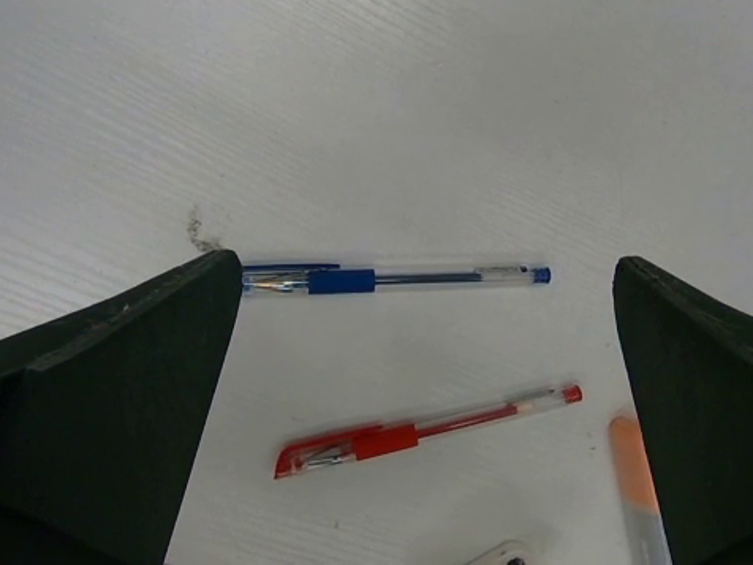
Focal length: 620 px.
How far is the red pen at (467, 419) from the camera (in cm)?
29.3
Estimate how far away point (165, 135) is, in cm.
25.4
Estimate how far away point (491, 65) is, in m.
0.283
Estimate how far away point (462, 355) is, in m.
0.292
